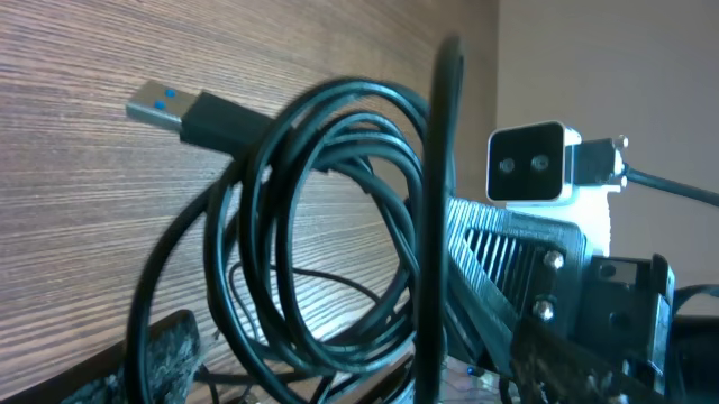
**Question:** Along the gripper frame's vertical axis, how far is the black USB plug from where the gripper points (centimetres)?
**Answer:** Up 5.0cm.

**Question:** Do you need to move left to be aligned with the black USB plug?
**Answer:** Yes.

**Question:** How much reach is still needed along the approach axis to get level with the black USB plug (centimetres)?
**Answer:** 1.8cm.

